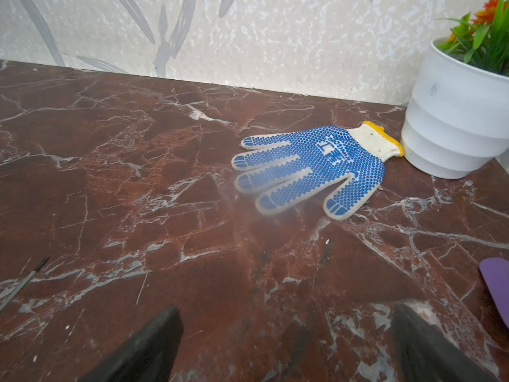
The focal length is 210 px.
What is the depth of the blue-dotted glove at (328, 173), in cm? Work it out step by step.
Real span ≈ 17.8 cm
Opposite edges: (235, 185), (383, 166)
Apparent span = √((383 - 235)² + (185 - 166)²) = 149 px
Distance from the camera = focal length · real span / apparent span = 210 · 17.8 / 149 = 25.1 cm
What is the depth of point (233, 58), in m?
0.398
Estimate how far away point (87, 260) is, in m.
0.176
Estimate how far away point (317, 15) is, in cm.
34.9
